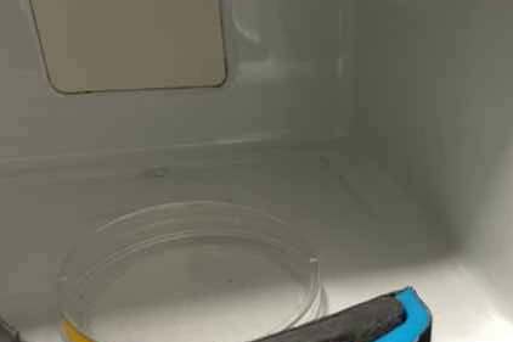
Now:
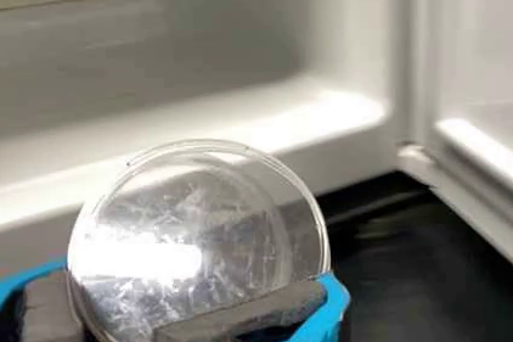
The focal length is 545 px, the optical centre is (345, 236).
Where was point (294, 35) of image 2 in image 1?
[460, 206]
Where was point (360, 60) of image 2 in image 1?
out of view
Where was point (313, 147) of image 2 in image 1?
out of view
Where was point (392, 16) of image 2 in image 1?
out of view
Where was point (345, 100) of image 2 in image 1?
out of view
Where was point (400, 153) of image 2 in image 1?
out of view
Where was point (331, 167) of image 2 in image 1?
out of view
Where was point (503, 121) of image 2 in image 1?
out of view
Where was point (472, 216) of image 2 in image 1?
out of view
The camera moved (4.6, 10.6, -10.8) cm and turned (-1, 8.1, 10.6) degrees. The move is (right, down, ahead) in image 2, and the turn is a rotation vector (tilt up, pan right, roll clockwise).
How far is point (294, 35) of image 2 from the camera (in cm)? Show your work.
Match in image 1: (460, 206)
Lens distortion: small
With the camera's turn undone = (460, 206) rotated by (1, -8.1, -10.6) degrees = (374, 184)
Parallax in y = 184 − 35 = 149 px
Pixels from centre = 184 − 236 = -52 px
Depth = (focal length × move down − pixels from centre × move ahead) ÷ parallax = (545 × 10.6 − (-52) × (-10.8)) ÷ 149 = (5777 − 561.6) ÷ 149 = 5215.4 ÷ 149 = 35.0 cm
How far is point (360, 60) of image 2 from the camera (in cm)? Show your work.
Match in image 1: out of view, so can't triangulate
Depth by eye ≈ 29.6 cm
